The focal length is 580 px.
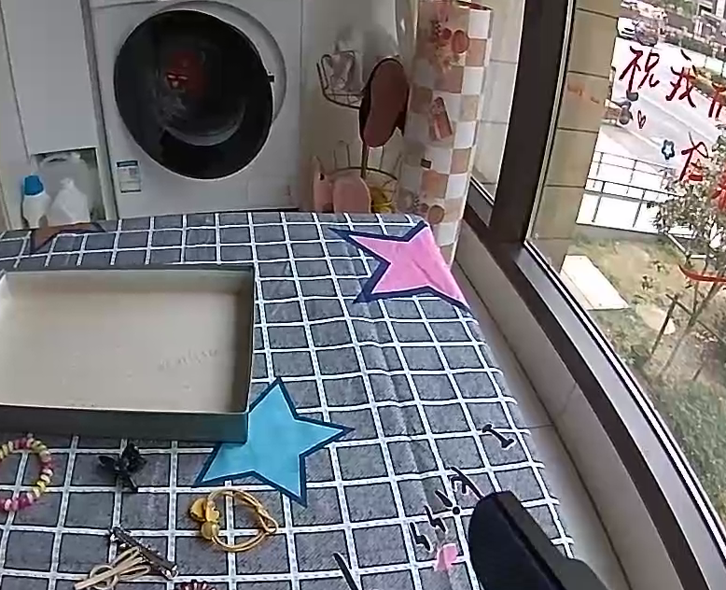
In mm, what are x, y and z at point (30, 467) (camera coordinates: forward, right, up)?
(390, -263, -139)

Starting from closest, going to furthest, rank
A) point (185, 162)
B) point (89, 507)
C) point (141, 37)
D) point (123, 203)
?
point (89, 507), point (141, 37), point (185, 162), point (123, 203)

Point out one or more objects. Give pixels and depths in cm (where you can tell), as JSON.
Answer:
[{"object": "shallow grey box", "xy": [91, 417], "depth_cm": 41.3}, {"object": "gold chain", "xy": [233, 520]}, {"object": "hair clip", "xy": [138, 557], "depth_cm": 34.4}, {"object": "pastel bead bracelet", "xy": [17, 473]}]

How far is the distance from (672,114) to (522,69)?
0.46 meters

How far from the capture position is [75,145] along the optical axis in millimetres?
1547

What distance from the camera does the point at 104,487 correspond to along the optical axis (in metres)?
0.39

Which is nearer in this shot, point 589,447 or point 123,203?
point 589,447

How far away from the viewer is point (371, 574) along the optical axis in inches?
14.51

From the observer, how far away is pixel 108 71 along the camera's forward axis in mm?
1421

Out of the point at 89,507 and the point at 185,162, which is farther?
the point at 185,162

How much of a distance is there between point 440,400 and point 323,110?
1323 millimetres

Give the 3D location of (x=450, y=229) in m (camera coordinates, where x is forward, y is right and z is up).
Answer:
(1.426, 0.222, 0.164)

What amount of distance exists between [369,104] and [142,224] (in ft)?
2.92

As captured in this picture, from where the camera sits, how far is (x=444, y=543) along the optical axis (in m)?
0.39

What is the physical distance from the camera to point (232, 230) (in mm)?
714

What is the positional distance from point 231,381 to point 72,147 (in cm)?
139.7

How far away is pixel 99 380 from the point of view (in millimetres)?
476

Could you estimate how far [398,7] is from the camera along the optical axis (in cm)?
150.7
